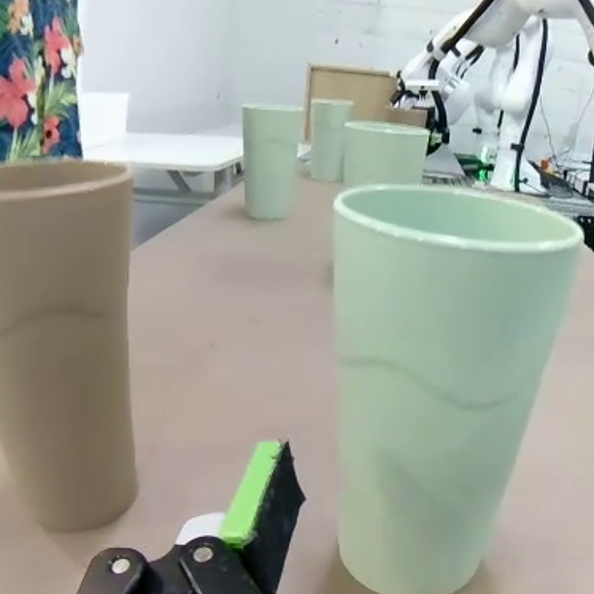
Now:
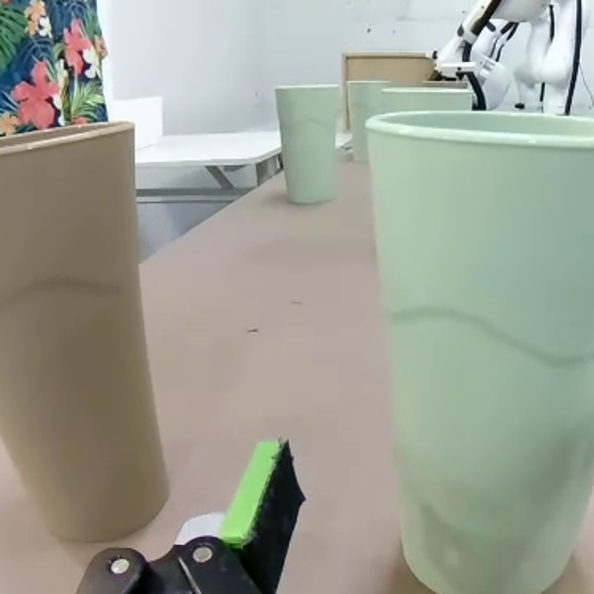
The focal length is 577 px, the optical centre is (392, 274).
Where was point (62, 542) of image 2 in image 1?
[47, 531]
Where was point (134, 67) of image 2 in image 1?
[102, 60]
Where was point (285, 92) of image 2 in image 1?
[251, 112]
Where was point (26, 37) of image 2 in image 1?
[7, 33]
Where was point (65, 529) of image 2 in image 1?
[46, 519]
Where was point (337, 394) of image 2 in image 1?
[286, 411]
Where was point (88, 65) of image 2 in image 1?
[64, 65]
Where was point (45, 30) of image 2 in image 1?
[26, 29]
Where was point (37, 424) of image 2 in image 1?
[32, 427]
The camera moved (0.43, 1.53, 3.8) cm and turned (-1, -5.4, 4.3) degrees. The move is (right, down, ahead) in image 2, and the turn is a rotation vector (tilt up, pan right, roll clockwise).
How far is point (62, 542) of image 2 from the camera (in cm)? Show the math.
In image 1: (47, 531)
Lens distortion: too large to triangulate
Estimated depth: about 20.1 cm
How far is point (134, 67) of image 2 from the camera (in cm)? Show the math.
In image 1: (102, 60)
Lens distortion: too large to triangulate
Estimated depth: about 201.6 cm
